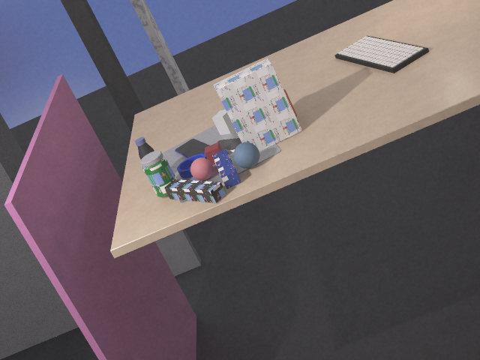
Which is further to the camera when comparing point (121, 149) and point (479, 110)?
point (121, 149)

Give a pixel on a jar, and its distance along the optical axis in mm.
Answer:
(157,172), 2839 mm

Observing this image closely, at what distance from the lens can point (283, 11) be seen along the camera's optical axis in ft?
23.796

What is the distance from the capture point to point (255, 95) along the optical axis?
2810mm

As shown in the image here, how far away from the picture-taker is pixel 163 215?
9.125 ft

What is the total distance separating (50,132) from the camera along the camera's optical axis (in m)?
3.211

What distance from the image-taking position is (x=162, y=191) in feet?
9.398

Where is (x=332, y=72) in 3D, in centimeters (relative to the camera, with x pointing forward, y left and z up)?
(317.6, -28.7, 33.3)

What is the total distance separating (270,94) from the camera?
2815 mm

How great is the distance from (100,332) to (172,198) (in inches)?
17.28

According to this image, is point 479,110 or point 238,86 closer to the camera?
point 238,86

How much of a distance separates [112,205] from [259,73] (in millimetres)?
977

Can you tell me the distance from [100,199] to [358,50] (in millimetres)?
988

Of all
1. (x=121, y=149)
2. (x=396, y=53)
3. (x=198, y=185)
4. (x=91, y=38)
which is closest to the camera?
(x=198, y=185)

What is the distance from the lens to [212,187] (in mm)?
2695

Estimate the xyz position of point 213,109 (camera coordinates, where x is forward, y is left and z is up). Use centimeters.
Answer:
(335.3, 8.7, 22.9)

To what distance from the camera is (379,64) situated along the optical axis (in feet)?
9.924

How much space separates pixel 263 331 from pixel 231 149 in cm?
101.6

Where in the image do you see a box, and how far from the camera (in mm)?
[195,190], 2730 mm
